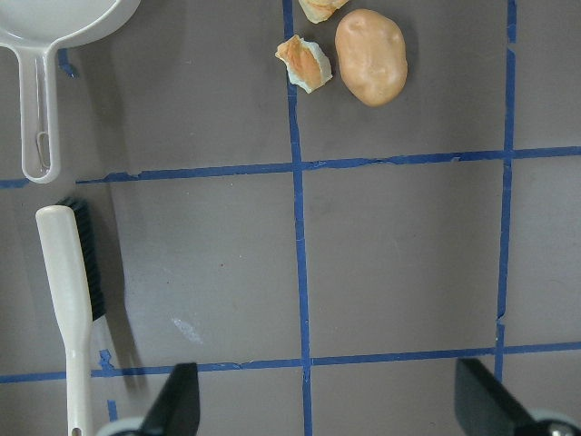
<question>How far does the TCP still need to travel forward to reach the level of the brush at pixel (65, 231)? Answer in cm.</question>
<answer>Estimated 27.1 cm.</answer>
<question>Determine the left-right offset of the brush at pixel (65, 231) from the fingertips. Answer in cm.</question>
<answer>Something like 24.3 cm to the left.</answer>
<question>For the tool to point directly at the brush at pixel (65, 231), does it move up or down in the camera picture?</question>
<answer>It's up.</answer>
